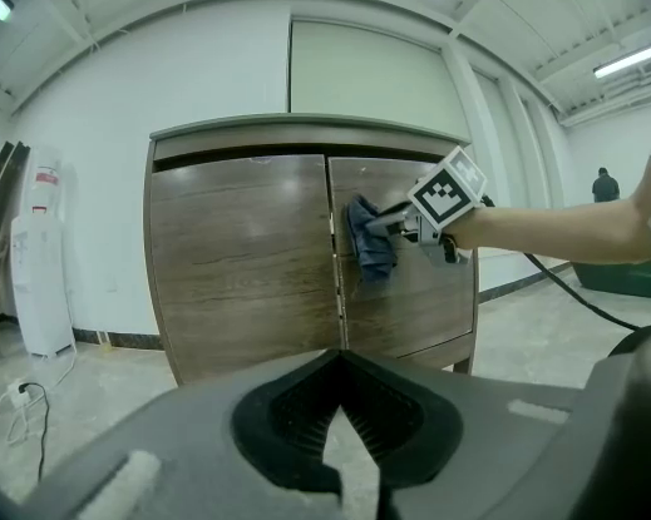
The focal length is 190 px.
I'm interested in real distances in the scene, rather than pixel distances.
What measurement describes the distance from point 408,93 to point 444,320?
62.55 inches

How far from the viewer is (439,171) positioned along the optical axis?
18.1 cm

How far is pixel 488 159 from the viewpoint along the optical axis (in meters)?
1.073

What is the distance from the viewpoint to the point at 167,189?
293mm

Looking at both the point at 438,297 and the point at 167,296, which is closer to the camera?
the point at 167,296

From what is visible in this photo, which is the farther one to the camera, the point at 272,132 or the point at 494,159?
the point at 494,159

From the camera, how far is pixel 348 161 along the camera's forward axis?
35.0 cm

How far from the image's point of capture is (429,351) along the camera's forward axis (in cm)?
39.0

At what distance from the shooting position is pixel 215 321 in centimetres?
32.1

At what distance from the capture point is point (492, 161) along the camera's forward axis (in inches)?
41.31

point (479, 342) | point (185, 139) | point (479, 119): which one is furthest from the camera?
point (479, 119)

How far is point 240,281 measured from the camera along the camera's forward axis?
0.327 metres

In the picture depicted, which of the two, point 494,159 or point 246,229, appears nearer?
point 246,229

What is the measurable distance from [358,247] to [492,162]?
1.587 m

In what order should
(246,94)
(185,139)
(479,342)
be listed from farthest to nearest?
(246,94) > (479,342) > (185,139)

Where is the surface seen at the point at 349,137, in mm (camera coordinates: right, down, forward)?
(47, -254, 347)

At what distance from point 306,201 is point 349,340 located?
0.286 m

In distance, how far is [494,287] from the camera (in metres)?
1.073

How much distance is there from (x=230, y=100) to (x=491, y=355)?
5.559 feet

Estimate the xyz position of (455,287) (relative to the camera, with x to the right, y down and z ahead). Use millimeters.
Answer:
(313, 67, 395)

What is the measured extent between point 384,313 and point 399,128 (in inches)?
16.27

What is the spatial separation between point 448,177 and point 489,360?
75.0 centimetres

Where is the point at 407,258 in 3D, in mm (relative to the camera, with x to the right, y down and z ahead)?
(170, -3, 374)
